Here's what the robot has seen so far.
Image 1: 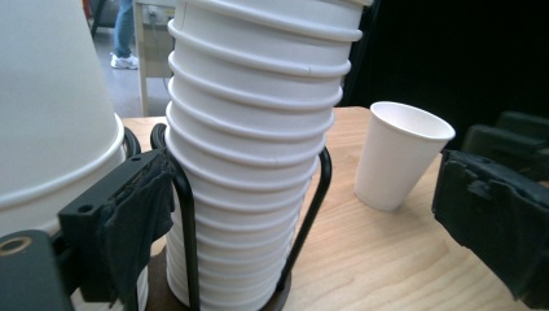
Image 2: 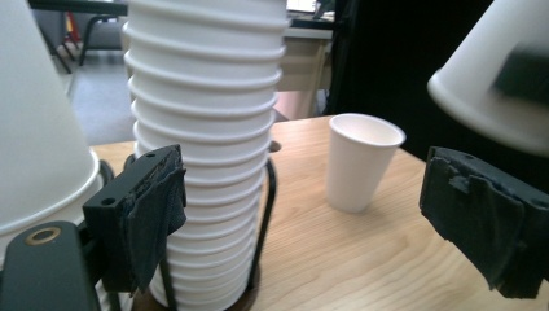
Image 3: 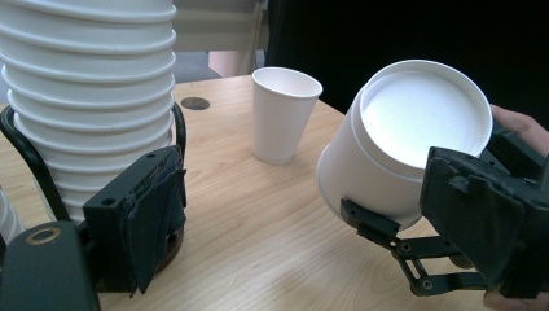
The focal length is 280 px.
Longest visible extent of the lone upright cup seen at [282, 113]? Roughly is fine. Probably 12 centimetres.
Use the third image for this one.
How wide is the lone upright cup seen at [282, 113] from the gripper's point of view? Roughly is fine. My estimate is 7 centimetres.
